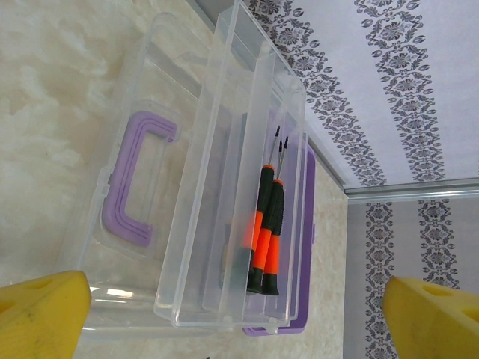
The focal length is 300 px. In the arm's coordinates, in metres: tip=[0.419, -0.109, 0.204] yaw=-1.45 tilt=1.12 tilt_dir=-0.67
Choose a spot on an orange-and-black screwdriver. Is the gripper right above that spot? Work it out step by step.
Orange-and-black screwdriver: at (266, 177)
Spot straight below the gripper: (9, 267)
Gap right in the image ≈ 0.132 m
Gap up in the image ≈ 0.074 m
Image right, in the arm's axes = (cos(yaw), sin(yaw)) = (cos(-1.45), sin(-1.45)) = (0.121, -0.993)
Image up, in the arm's axes = (-sin(yaw), cos(yaw)) = (0.993, 0.121)
Move = gap right × image right + gap up × image up = 0.132 × (0.121, -0.993) + 0.074 × (0.993, 0.121) = (0.089, -0.122) m
New position = tip + move = (0.419, -0.109) + (0.089, -0.122) = (0.508, -0.231) m
Distance to move = √(0.089² + (-0.122)²) = 0.151 m
Lined up (within 0.02 m)? 0.151 ≥ 0.02, so no
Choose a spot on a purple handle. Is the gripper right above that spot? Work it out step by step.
Purple handle: at (137, 232)
Spot straight below the gripper: (9, 267)
Gap right in the image ≈ 0.094 m
Gap up in the image ≈ 0.030 m
Image right, in the arm's axes = (cos(yaw), sin(yaw)) = (cos(-1.45), sin(-1.45)) = (0.121, -0.993)
Image up, in the arm's axes = (-sin(yaw), cos(yaw)) = (0.993, 0.121)
Move = gap right × image right + gap up × image up = 0.094 × (0.121, -0.993) + 0.030 × (0.993, 0.121) = (0.041, -0.090) m
New position = tip + move = (0.419, -0.109) + (0.041, -0.090) = (0.460, -0.199) m
Distance to move = √(0.041² + (-0.090)²) = 0.099 m
Lined up (within 0.02 m)? 0.099 ≥ 0.02, so no
